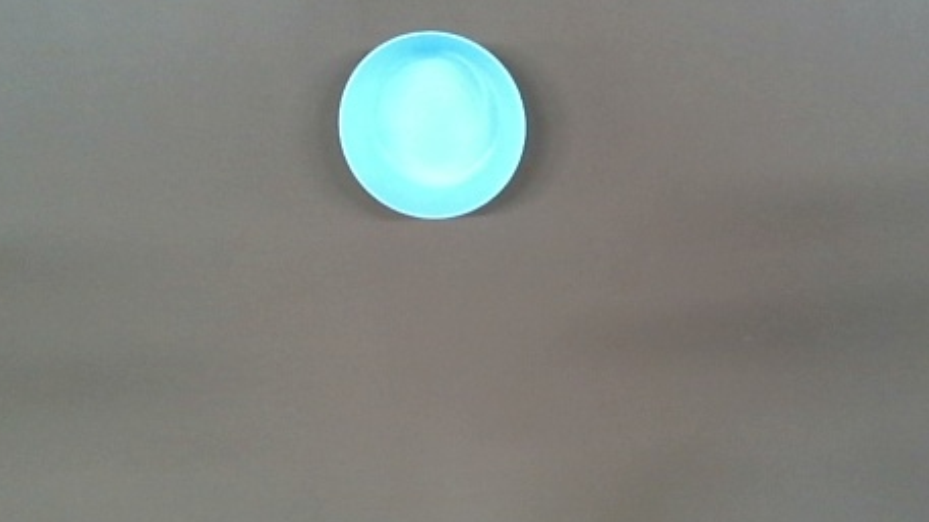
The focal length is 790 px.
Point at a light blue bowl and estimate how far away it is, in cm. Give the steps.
Position in the image: (431, 112)
Endpoints: (432, 31), (432, 218)
Size in pixels = 218 - 31 = 187 px
True size ~ 12.2 cm
Distance from the camera = focal length * true size / size in pixels = 790 * 12.2 / 187 = 51.5 cm
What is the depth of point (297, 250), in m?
0.570
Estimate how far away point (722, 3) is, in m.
0.532
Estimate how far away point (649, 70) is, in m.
0.543
